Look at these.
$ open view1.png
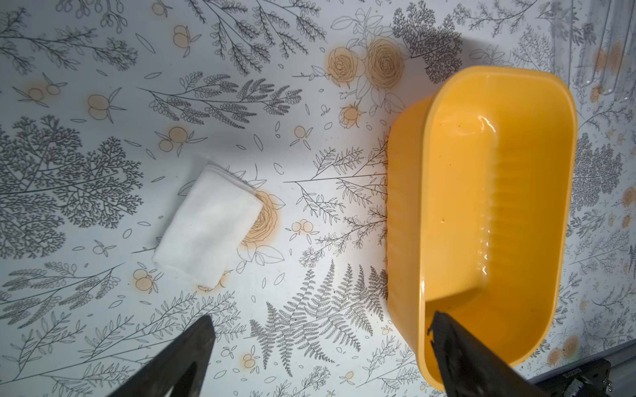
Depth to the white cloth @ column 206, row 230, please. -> 165 mm
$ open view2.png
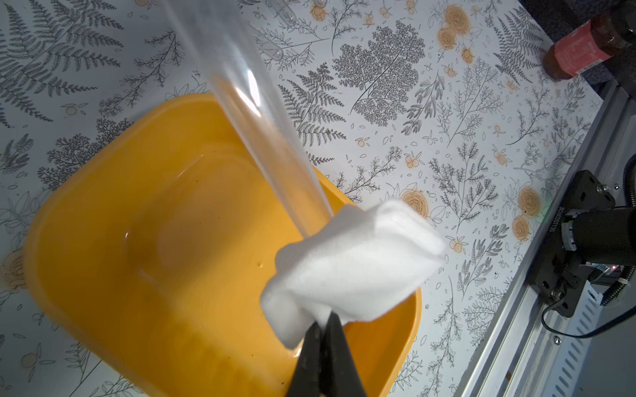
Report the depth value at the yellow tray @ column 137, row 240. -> 189 mm
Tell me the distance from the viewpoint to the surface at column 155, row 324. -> 165 mm
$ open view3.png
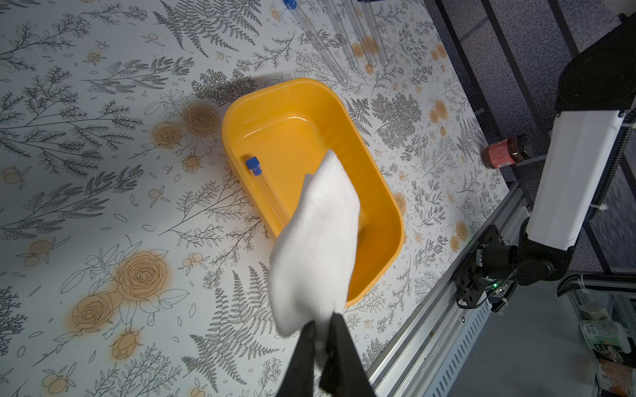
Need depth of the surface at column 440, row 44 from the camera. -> 586 mm
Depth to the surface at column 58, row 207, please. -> 201 mm
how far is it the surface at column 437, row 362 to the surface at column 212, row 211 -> 416 mm
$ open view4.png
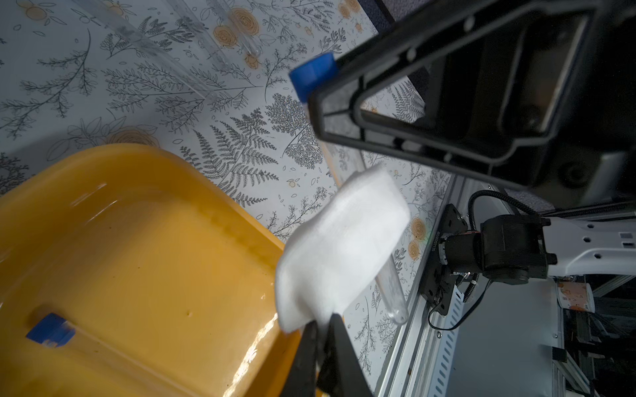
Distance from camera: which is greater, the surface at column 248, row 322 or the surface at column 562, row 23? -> the surface at column 248, row 322
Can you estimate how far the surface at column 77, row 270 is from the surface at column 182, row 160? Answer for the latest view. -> 113 mm
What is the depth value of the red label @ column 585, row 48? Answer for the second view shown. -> 310 mm
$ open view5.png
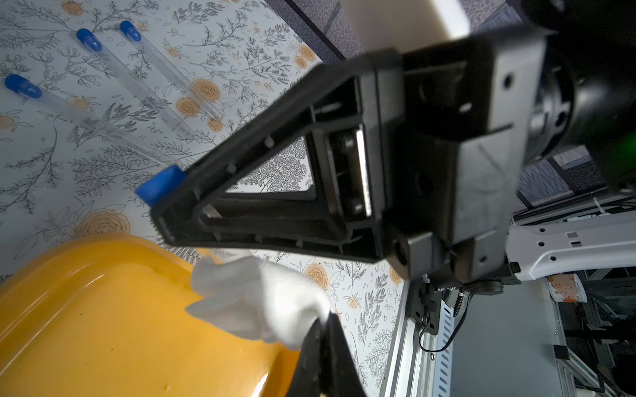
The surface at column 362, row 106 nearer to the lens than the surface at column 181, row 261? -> yes
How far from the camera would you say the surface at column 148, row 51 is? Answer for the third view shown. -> 259 mm
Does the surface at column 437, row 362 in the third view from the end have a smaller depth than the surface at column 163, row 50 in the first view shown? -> no
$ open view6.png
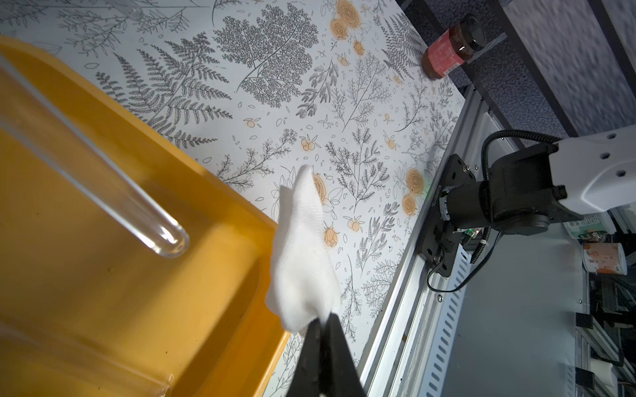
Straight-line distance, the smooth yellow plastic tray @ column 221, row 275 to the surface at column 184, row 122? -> 136 mm
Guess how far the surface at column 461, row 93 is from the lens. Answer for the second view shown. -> 309 mm
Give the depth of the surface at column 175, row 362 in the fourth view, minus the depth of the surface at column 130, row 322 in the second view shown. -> 37 mm
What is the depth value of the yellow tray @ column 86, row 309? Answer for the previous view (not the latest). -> 191 mm
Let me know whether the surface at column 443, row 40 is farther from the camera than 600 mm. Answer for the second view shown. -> no
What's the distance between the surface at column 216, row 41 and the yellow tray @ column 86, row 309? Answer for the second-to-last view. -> 383 mm
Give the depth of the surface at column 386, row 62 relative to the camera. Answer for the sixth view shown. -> 370 mm
